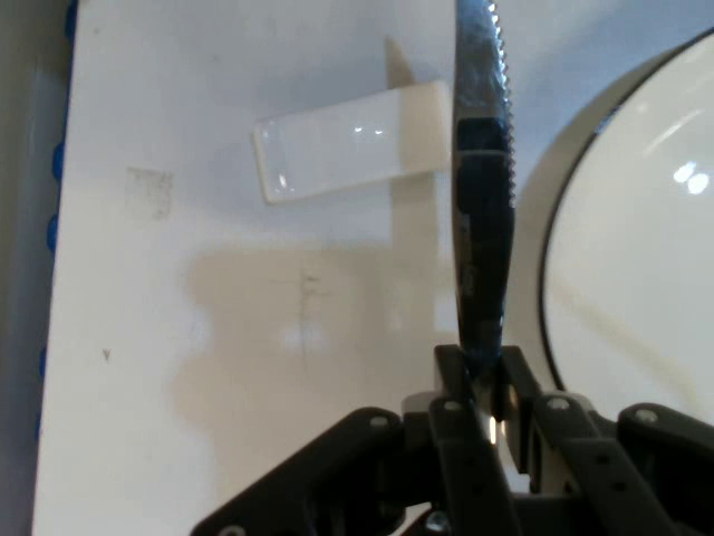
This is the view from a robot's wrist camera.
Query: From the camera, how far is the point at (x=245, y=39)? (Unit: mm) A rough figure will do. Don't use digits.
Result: Two hundred sixty-five millimetres.
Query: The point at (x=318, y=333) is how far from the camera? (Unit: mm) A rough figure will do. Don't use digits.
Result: Two hundred seventy-one millimetres.
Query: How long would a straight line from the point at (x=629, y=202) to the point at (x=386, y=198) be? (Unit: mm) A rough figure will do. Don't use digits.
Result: Eighty-eight millimetres.
